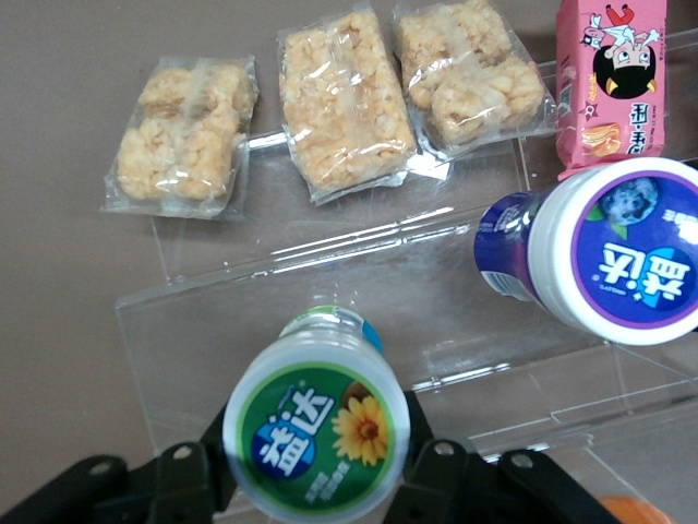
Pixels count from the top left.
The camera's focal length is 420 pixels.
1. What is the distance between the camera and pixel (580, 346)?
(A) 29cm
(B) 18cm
A
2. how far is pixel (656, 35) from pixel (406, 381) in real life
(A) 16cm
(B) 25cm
B
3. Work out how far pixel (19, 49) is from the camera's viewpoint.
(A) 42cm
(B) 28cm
B
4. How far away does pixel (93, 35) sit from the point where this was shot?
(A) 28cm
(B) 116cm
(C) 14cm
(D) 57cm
A
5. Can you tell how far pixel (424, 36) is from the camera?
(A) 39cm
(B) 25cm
B
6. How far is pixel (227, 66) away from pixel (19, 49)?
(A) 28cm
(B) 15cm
B
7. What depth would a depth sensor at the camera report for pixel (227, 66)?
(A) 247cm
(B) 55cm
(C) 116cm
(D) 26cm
D
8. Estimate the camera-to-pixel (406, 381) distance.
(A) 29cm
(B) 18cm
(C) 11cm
A
